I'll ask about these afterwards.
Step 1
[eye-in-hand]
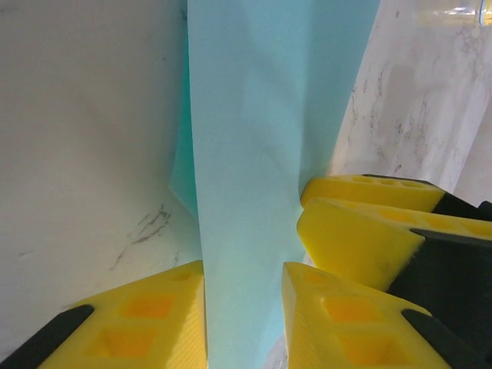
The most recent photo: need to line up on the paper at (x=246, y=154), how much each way Left by 1 mm, then up by 29 mm
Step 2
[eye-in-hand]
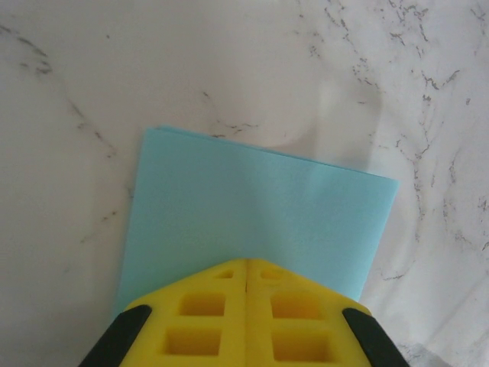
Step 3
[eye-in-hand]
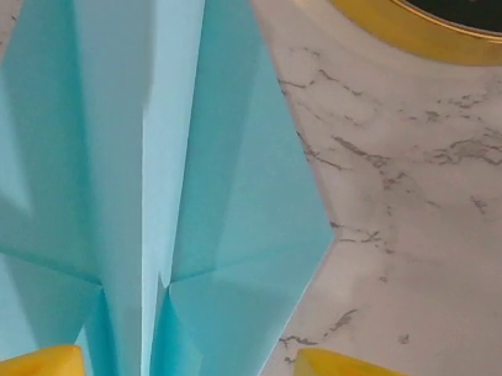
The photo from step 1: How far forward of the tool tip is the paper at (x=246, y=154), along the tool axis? ~29 mm
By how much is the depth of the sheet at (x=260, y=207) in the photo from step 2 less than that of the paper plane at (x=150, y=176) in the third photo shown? 44 mm
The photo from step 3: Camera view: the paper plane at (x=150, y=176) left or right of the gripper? Left
